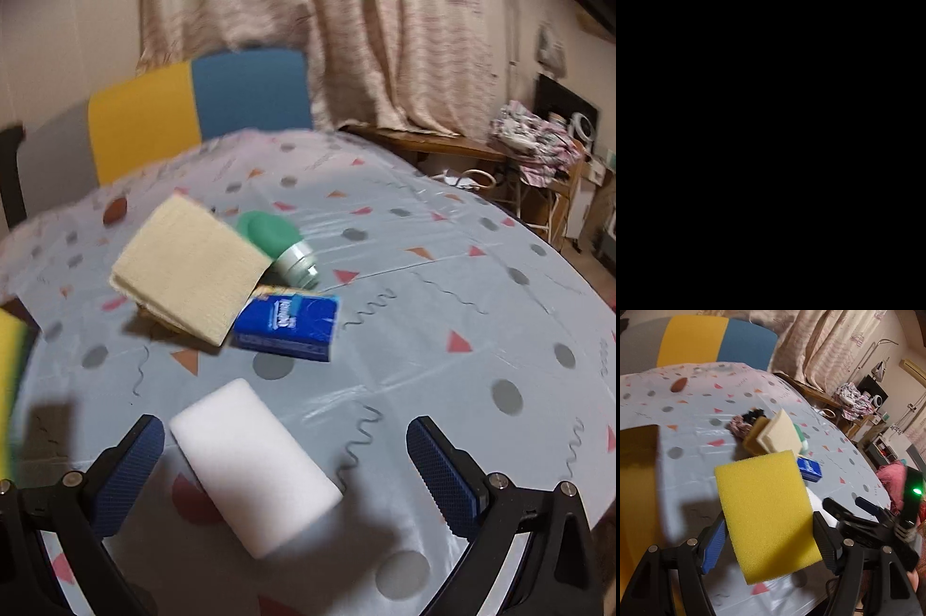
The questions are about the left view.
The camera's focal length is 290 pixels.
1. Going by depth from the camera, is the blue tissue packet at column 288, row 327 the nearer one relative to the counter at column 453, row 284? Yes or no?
yes
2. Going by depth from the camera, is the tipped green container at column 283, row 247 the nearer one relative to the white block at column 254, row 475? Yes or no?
no
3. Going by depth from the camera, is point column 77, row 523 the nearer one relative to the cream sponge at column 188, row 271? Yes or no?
yes
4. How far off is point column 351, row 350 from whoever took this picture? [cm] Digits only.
22
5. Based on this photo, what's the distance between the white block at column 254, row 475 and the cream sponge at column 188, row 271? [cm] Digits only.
15
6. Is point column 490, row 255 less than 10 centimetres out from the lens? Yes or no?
no
